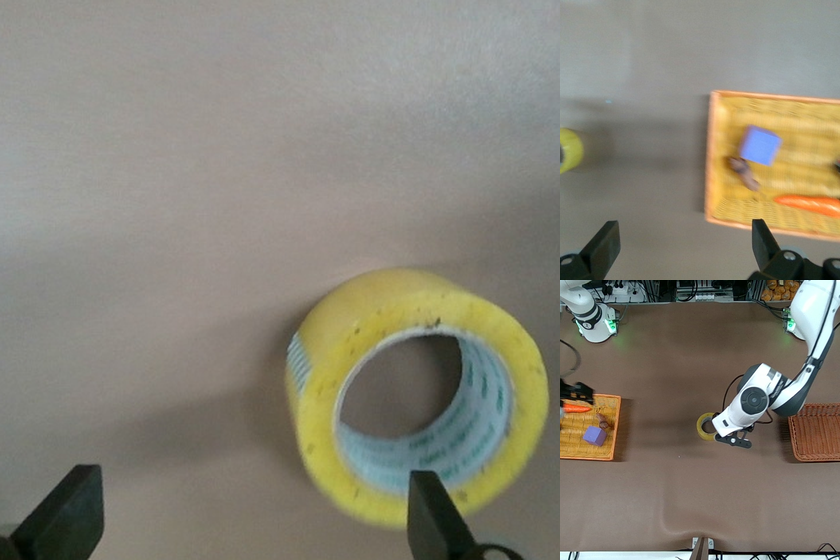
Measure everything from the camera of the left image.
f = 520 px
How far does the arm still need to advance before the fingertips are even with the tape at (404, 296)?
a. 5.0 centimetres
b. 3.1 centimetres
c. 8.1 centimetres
a.
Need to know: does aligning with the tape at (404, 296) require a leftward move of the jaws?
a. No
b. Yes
a.
